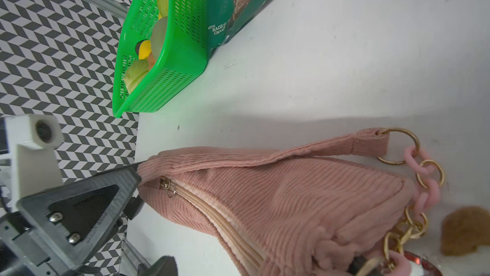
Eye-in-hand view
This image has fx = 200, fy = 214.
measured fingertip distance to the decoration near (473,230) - 14.8 cm.
